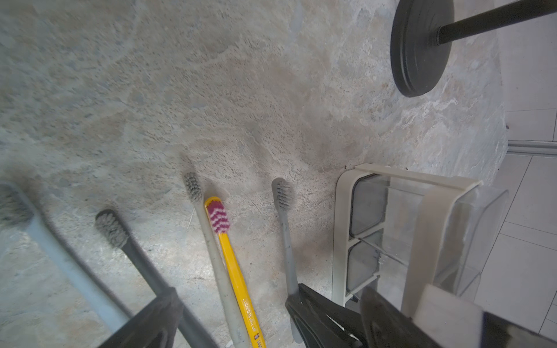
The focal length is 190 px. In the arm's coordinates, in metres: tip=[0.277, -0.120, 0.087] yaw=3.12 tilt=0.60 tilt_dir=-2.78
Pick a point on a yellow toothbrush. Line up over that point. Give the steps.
Yellow toothbrush: pixel (215, 210)
Going straight down, the gripper lands at: (223, 232)
Offset right in the picture ≈ -0.008 m
Offset up in the picture ≈ 0.022 m
Picture right, in the arm's axes = (cos(yaw), sin(yaw)) = (cos(3.12), sin(3.12)) = (-1.000, 0.022)
Picture up, in the arm's axes = (-sin(yaw), cos(yaw)) = (-0.022, -1.000)
Move = offset right × picture right + offset up × picture up = -0.008 × (-1.000, 0.022) + 0.022 × (-0.022, -1.000) = (0.008, -0.022) m
New position = tip + move = (0.277, -0.120) + (0.008, -0.022) = (0.285, -0.142) m
Distance to move = √(0.008² + (-0.022)²) = 0.023 m
Lined up before moving (within 0.02 m)? 0.023 ≥ 0.02, so no
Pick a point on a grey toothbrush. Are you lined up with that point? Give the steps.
Grey toothbrush: pixel (283, 191)
Going straight down, the gripper lands at: (223, 232)
Offset right in the picture ≈ 0.059 m
Offset up in the picture ≈ 0.019 m
Picture right, in the arm's axes = (cos(yaw), sin(yaw)) = (cos(3.12), sin(3.12)) = (-1.000, 0.022)
Picture up, in the arm's axes = (-sin(yaw), cos(yaw)) = (-0.022, -1.000)
Move = offset right × picture right + offset up × picture up = 0.059 × (-1.000, 0.022) + 0.019 × (-0.022, -1.000) = (-0.059, -0.018) m
New position = tip + move = (0.277, -0.120) + (-0.059, -0.018) = (0.218, -0.138) m
Distance to move = √((-0.059)² + (-0.018)²) = 0.062 m
Lined up (within 0.02 m)? 0.062 ≥ 0.02, so no
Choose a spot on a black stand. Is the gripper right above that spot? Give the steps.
Black stand: pixel (424, 33)
Going straight down, the gripper lands at: (223, 232)
Offset right in the picture ≈ 0.227 m
Offset up in the picture ≈ 0.165 m
Picture right, in the arm's axes = (cos(yaw), sin(yaw)) = (cos(3.12), sin(3.12)) = (-1.000, 0.022)
Picture up, in the arm's axes = (-sin(yaw), cos(yaw)) = (-0.022, -1.000)
Move = offset right × picture right + offset up × picture up = 0.227 × (-1.000, 0.022) + 0.165 × (-0.022, -1.000) = (-0.231, -0.160) m
New position = tip + move = (0.277, -0.120) + (-0.231, -0.160) = (0.046, -0.280) m
Distance to move = √((-0.231)² + (-0.160)²) = 0.281 m
Lined up (within 0.02 m)? 0.281 ≥ 0.02, so no
